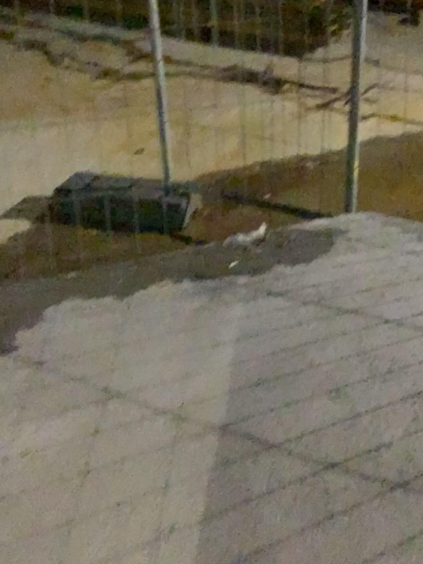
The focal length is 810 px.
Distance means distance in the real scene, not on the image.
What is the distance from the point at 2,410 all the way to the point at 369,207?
219 cm

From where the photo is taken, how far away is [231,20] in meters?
3.12

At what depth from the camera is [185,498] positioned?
1.95m

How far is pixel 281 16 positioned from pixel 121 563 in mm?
2020

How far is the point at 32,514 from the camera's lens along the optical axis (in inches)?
77.4

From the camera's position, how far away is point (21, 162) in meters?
4.32

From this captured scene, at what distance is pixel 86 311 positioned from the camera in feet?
8.98

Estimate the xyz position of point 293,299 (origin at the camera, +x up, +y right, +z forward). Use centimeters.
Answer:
(-6, 27, 267)

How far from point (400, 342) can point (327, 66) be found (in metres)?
1.19

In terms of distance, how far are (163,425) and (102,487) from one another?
0.80ft

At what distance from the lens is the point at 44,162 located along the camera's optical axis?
431 centimetres

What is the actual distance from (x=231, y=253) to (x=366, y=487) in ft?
4.09

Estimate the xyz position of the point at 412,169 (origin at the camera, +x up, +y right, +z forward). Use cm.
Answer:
(58, 104, 414)

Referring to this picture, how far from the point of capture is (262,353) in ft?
7.94

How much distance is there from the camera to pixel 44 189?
4.15m

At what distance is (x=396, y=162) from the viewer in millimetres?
4213

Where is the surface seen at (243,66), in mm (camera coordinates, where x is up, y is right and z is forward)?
(841, 124, 3119)

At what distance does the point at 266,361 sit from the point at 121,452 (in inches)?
20.1
